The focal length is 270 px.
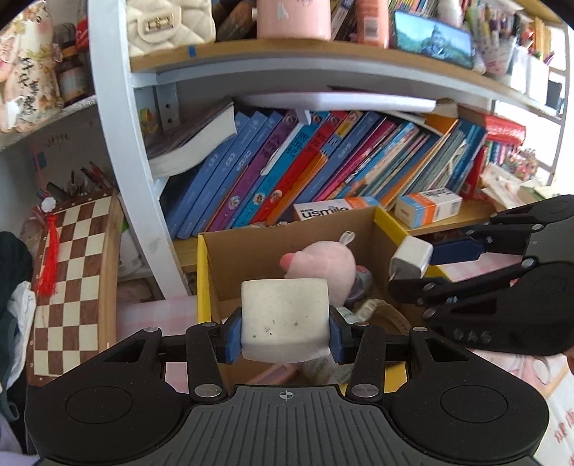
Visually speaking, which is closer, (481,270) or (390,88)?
(481,270)

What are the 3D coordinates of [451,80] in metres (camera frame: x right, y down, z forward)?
(0.317, -0.325, 0.372)

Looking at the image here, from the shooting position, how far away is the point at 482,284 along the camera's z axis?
0.106 metres

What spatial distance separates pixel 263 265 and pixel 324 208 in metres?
0.139

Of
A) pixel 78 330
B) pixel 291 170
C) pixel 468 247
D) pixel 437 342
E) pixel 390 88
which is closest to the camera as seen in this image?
pixel 437 342

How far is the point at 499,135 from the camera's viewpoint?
1.508ft

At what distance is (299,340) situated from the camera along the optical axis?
0.412 ft

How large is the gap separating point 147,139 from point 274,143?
0.716 feet

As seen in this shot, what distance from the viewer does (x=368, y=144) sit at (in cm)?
39.4

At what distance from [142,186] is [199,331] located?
0.798 feet

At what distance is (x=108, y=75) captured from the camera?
0.186 meters

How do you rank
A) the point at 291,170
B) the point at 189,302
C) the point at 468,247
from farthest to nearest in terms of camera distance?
the point at 291,170 > the point at 189,302 > the point at 468,247

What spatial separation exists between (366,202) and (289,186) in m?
0.131

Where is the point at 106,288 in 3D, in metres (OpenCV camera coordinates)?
(-0.223, 0.050, 0.273)

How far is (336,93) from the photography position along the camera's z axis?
22.8 centimetres

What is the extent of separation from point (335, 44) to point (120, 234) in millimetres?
385

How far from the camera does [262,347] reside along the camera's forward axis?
0.124 meters

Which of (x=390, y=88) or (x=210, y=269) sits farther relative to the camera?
(x=390, y=88)

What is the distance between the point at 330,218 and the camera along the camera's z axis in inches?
13.08

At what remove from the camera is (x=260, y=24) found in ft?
0.709

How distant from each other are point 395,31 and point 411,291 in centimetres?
34.5

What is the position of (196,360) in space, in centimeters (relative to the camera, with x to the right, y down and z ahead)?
(-2.8, 3.5, 7.4)

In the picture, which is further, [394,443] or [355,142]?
[355,142]
